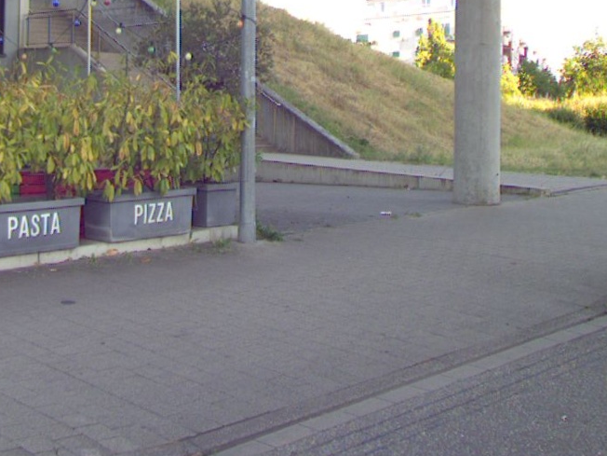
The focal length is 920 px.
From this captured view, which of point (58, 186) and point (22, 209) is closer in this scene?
point (22, 209)

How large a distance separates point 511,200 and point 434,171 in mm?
3811

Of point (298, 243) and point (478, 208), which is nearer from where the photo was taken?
point (298, 243)

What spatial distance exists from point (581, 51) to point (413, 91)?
5261 centimetres

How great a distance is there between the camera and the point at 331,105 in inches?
898

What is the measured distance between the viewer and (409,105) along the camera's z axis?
26643 mm

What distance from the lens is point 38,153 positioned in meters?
7.30

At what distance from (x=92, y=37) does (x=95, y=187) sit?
18.3 meters

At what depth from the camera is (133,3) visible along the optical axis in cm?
2453

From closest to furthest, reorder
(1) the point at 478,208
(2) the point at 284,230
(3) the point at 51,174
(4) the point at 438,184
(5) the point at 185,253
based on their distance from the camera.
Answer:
(3) the point at 51,174
(5) the point at 185,253
(2) the point at 284,230
(1) the point at 478,208
(4) the point at 438,184

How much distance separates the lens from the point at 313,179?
16.8 metres

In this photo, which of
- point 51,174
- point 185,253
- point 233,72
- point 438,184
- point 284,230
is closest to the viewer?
point 51,174

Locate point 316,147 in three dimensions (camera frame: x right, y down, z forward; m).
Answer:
(0.27, -1.72, 20.88)

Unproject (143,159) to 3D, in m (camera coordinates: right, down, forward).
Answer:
(-1.46, -0.59, 8.37)

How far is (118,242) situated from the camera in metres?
8.17

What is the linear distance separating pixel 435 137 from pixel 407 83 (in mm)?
5540

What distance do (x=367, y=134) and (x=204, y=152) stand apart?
12226 mm

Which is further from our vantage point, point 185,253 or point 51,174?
point 185,253

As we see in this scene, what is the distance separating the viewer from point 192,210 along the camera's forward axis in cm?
919

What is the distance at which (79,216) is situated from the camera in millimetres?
7704

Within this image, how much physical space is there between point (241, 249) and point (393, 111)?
668 inches

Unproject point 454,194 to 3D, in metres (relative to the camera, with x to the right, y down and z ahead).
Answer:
(2.11, -0.49, 13.78)

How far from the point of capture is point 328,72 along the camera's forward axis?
85.2 ft
